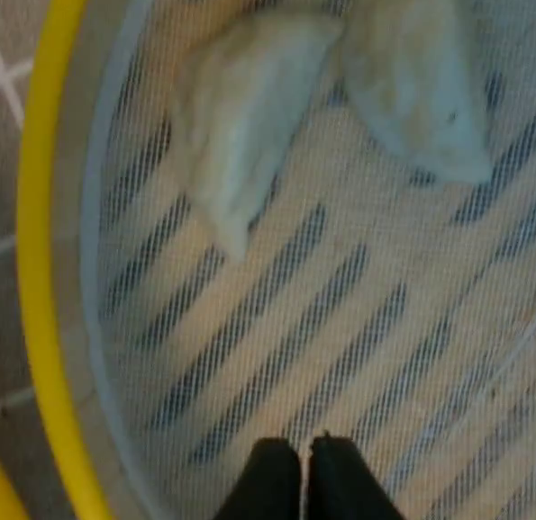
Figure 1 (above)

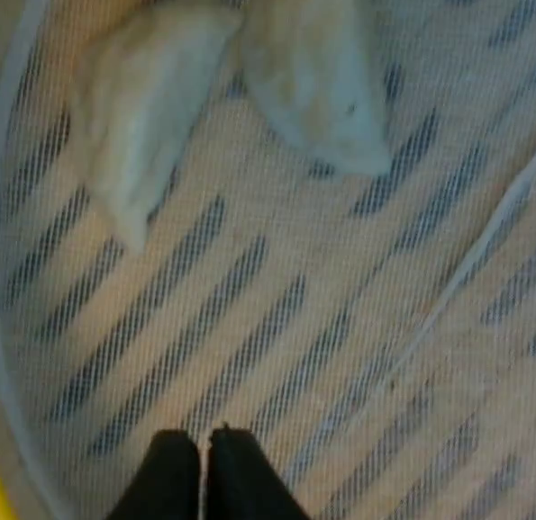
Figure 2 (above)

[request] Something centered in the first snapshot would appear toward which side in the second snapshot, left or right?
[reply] Left
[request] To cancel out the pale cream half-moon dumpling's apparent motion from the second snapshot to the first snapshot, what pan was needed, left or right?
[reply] Right
